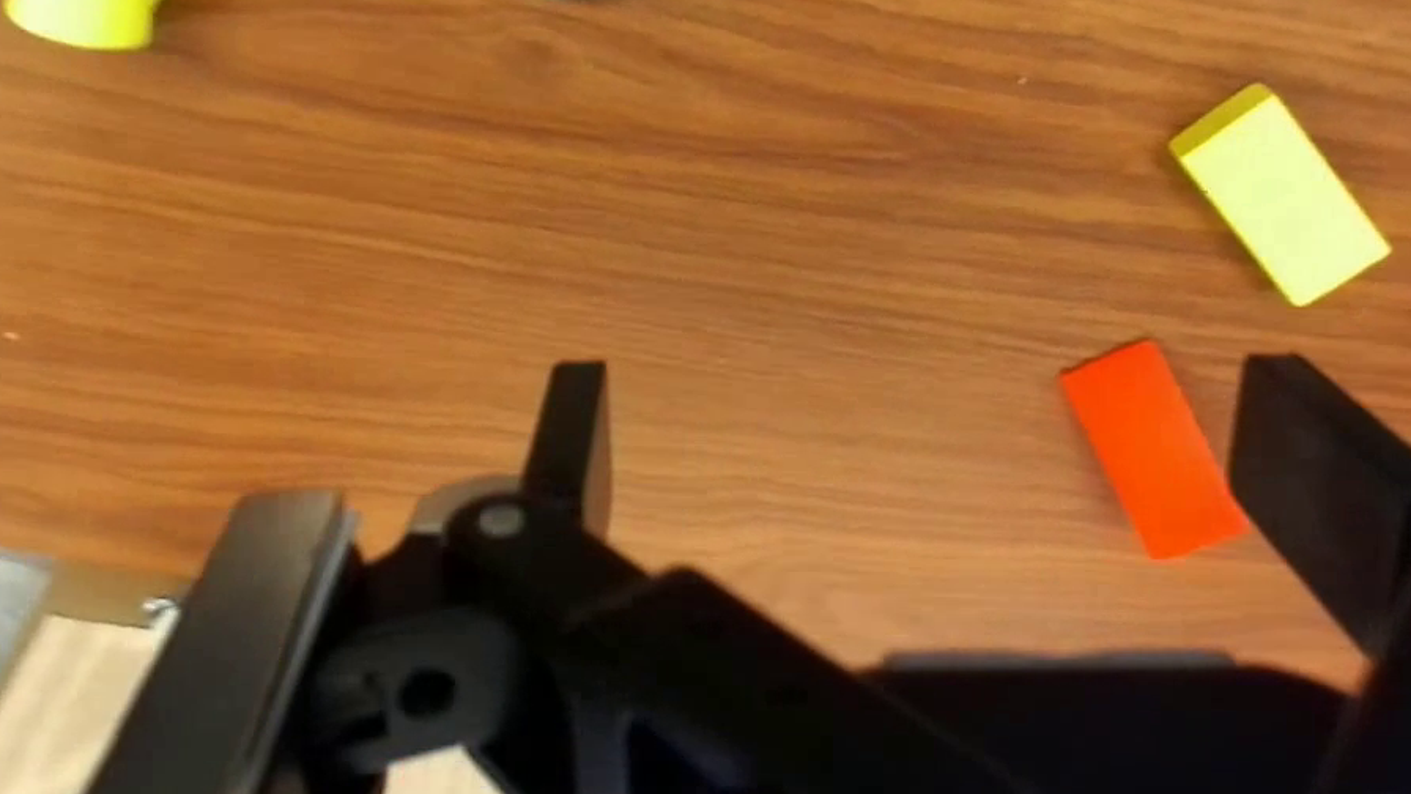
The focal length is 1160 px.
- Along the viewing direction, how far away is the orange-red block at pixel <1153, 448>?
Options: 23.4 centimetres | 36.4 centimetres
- 36.4 centimetres
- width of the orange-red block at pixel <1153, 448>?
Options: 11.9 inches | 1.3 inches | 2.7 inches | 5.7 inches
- 1.3 inches
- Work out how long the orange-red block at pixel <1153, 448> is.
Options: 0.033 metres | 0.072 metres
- 0.072 metres
